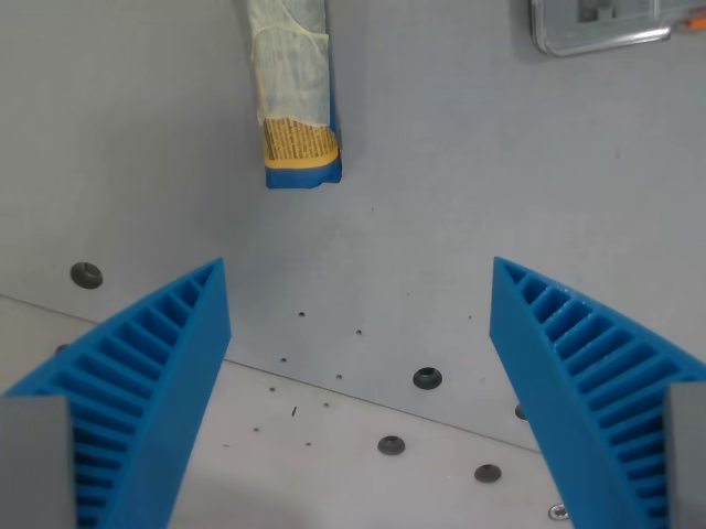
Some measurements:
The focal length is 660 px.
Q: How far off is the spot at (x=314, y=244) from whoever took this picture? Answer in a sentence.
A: The camera's distance to the spot at (x=314, y=244) comes out to 36.9 centimetres.
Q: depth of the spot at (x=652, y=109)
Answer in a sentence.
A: The z-distance from the camera to the spot at (x=652, y=109) is 32.8 centimetres.
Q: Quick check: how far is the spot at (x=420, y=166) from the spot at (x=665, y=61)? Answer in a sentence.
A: The actual distance between the spot at (x=420, y=166) and the spot at (x=665, y=61) is close to 12.4 centimetres.
